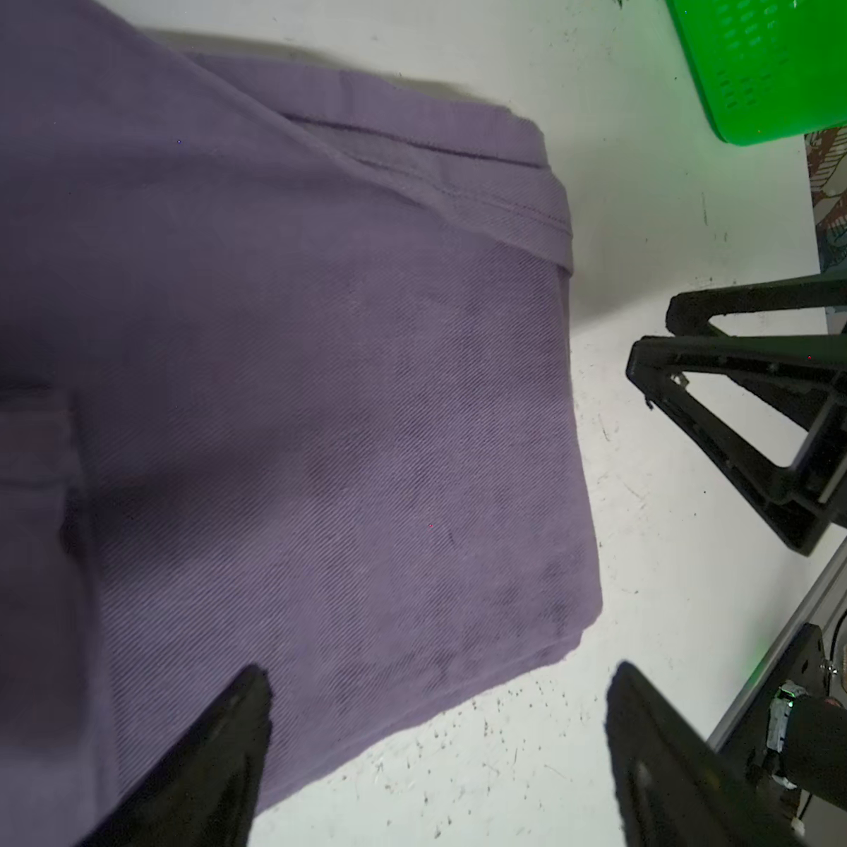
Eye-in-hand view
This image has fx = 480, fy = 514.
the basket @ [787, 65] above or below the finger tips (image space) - above
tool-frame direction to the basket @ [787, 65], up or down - up
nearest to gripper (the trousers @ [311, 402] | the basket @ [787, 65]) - the trousers
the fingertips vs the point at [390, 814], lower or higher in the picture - higher
